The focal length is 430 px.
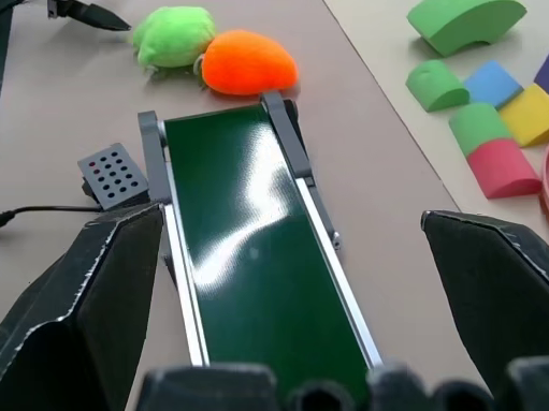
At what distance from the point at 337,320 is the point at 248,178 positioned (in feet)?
0.38

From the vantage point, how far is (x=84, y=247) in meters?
0.07

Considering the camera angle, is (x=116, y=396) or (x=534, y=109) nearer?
(x=116, y=396)

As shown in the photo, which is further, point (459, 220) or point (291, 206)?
point (291, 206)

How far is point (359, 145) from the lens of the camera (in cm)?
41.0

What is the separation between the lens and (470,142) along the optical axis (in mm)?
394

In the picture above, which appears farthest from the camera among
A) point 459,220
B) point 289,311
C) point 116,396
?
point 289,311

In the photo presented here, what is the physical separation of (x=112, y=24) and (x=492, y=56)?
450 millimetres

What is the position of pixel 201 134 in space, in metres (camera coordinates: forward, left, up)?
(0.327, 0.057, 0.055)

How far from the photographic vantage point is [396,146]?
0.41 meters

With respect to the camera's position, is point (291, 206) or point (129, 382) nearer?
point (129, 382)

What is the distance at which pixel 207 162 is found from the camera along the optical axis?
1.020 feet

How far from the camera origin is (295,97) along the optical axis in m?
0.45

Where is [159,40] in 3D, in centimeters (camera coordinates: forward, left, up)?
(42.1, 11.7, 16.8)

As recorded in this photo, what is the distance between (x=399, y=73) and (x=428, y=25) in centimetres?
5.7

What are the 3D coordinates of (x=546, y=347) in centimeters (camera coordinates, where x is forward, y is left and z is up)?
(6.4, -4.1, -2.1)

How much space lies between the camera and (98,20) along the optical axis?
19.12 inches

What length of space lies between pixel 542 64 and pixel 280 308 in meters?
0.45

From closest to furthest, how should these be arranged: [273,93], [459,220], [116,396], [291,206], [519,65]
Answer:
1. [116,396]
2. [459,220]
3. [291,206]
4. [273,93]
5. [519,65]

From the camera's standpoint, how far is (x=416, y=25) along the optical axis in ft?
1.53

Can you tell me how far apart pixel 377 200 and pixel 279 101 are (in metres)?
0.12

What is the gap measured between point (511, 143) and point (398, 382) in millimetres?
385

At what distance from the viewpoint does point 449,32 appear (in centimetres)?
45.8
